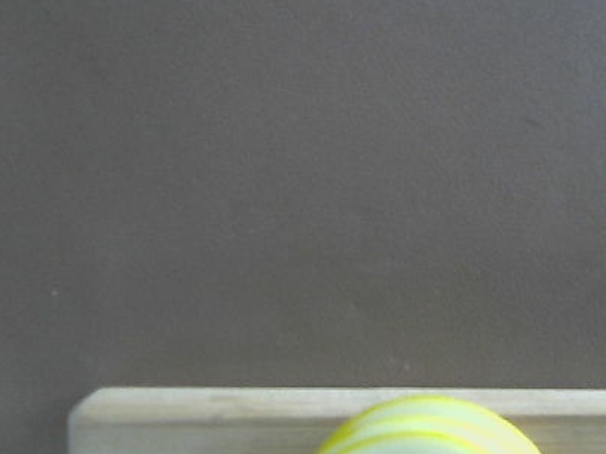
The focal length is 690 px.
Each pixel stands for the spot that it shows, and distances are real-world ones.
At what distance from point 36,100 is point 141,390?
0.074 m

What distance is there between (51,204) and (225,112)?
0.047 m

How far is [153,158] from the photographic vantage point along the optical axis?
0.169 m

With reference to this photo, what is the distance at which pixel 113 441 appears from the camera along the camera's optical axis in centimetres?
16.0

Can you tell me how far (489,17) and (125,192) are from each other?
99 mm

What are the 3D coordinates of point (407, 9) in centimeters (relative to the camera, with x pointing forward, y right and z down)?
(16.4, 2.6, -5.4)

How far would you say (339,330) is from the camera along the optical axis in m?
0.168

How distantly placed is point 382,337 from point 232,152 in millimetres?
58

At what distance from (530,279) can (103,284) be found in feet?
0.339

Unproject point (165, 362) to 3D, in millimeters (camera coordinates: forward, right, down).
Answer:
(170, -33, 32)

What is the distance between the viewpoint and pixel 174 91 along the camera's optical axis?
0.552ft

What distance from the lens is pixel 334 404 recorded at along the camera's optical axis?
161mm

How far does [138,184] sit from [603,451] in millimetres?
123

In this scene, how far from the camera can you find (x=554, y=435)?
152 mm

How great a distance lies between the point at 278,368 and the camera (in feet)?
0.554

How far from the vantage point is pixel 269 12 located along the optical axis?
0.166 metres

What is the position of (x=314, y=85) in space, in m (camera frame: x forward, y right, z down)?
(0.166, 0.003, -0.035)

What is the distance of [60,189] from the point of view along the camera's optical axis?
0.170 meters
